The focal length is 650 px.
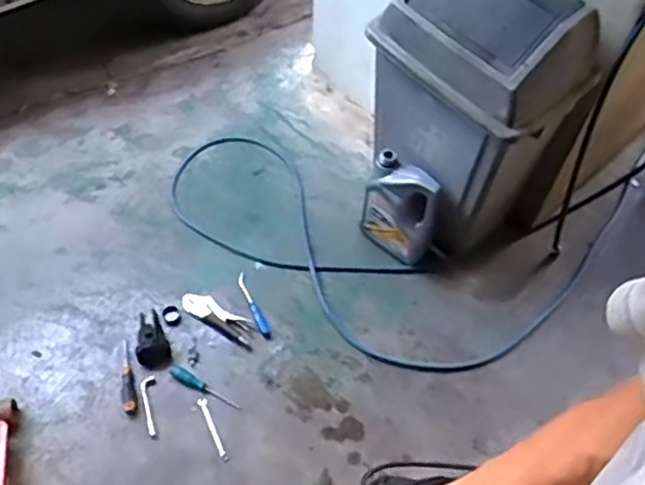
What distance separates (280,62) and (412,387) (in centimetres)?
126.5

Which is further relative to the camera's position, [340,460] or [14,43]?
[14,43]

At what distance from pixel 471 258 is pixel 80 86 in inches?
54.46

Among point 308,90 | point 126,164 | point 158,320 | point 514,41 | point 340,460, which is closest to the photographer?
point 514,41

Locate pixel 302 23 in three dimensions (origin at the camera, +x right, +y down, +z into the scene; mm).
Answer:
(-75, -805, 2374)

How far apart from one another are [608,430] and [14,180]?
1.912 metres

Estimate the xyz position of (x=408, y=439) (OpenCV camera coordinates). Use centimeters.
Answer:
(19.3, 44.3, 146.5)

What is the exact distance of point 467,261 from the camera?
1723 mm

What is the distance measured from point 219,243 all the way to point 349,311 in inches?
15.99

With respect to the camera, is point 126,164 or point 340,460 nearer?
point 340,460

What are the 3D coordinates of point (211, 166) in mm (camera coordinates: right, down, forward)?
(-335, -229, 1954)

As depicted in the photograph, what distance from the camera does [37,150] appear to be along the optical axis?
201.4cm

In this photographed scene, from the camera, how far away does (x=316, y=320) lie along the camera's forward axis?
164.9 centimetres

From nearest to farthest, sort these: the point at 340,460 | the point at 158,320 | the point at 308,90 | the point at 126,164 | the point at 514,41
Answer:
the point at 514,41 < the point at 340,460 < the point at 158,320 < the point at 126,164 < the point at 308,90

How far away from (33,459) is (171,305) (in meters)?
0.458

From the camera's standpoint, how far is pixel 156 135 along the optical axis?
2.035 metres

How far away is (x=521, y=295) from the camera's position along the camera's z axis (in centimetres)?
170.8

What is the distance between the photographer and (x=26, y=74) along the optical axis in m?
2.059

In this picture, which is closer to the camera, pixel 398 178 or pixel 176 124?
pixel 398 178

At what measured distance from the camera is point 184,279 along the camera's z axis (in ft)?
5.588

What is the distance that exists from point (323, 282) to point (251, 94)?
81.6cm

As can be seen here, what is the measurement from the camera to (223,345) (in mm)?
1594

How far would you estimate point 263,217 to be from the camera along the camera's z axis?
1818mm
